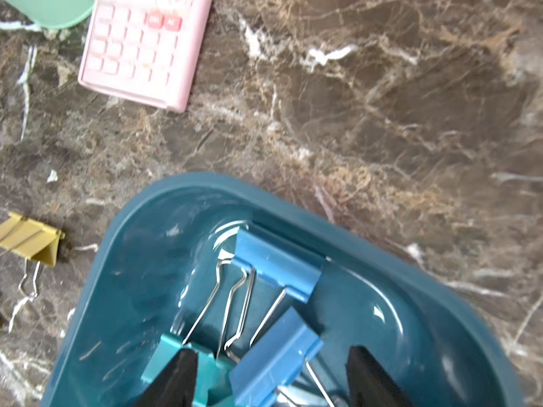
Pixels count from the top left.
[request] From the camera's view, to catch the yellow clip near (23, 235) before it topples sideways into the blue clip near (269, 367), put the support on its left or right side?
A. left
B. right
[reply] B
[request] Sorting the yellow clip near (23, 235) and the blue clip near (269, 367) by pixel x in ascending order, which comes first, the yellow clip near (23, 235) or the blue clip near (269, 367)?
A. the blue clip
B. the yellow clip
[reply] B
[request] On a centred gripper, which side is a bumper pad against the dark teal storage box near (378, 305) least needed, left or right?
A. right
B. left
[reply] B
